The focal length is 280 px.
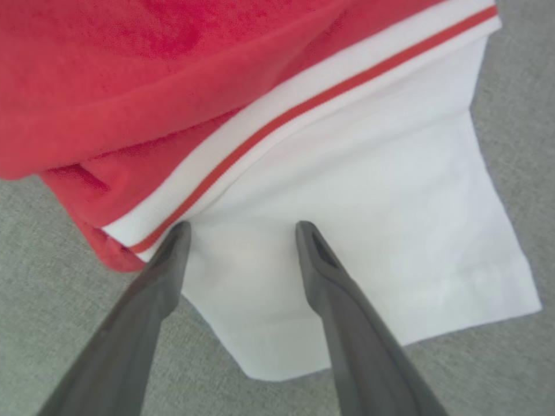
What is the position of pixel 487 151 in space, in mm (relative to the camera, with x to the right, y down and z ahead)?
(70, -19, 102)

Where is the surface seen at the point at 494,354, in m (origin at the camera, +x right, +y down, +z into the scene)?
(0.068, 0.046, 0.096)

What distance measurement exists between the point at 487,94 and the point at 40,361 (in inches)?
7.52

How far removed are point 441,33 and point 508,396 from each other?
0.120 meters

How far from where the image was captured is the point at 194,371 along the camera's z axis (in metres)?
0.095

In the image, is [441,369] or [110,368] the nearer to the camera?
[110,368]

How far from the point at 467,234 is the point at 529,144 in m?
0.038

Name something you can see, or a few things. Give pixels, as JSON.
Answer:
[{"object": "garment", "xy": [369, 231]}]

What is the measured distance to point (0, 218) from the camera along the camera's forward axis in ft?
0.329

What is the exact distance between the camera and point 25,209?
0.100m

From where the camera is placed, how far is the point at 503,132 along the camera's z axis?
0.103m

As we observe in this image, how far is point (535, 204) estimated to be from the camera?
0.101 meters

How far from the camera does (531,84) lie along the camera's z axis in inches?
4.12

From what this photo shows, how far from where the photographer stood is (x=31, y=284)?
0.098m

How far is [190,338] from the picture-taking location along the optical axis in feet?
0.316

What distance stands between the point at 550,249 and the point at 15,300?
193 millimetres

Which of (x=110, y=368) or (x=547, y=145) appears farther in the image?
(x=547, y=145)
